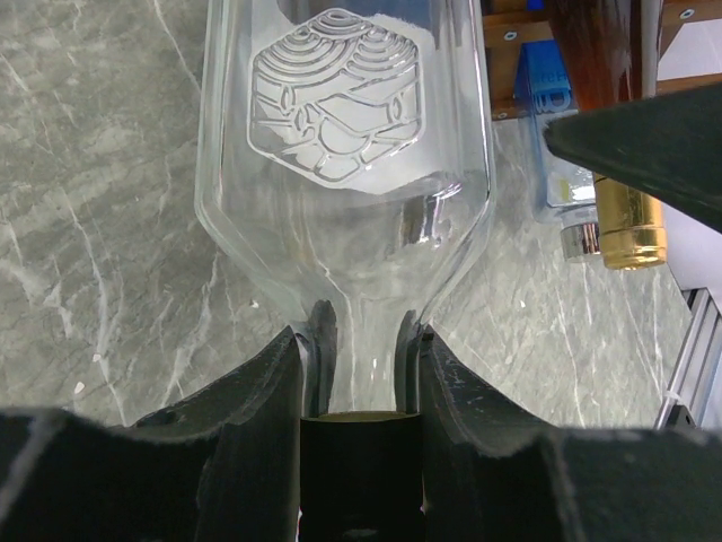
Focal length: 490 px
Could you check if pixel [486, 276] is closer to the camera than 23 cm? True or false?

false

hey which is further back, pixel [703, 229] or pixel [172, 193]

pixel [703, 229]

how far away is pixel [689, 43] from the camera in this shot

about 43.3 cm

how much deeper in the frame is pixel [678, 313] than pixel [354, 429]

about 44.0 cm

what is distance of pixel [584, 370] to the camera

about 41.5 cm

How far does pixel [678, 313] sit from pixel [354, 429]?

about 57.7 cm

